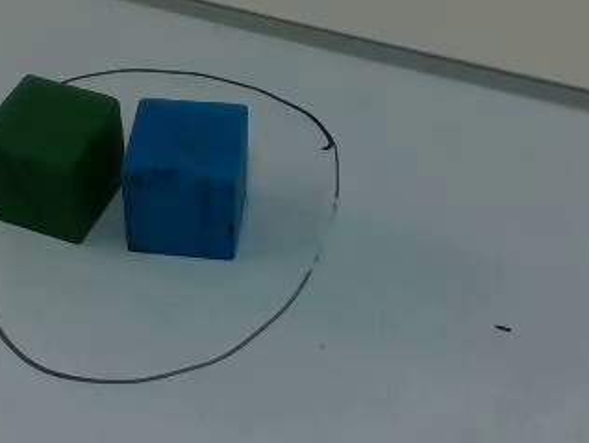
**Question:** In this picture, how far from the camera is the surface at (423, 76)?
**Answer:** ~609 millimeters

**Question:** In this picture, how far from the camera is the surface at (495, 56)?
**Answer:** ~627 millimeters

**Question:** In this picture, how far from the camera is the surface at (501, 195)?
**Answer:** ~546 millimeters

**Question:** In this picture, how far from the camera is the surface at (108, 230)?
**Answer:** ~518 millimeters

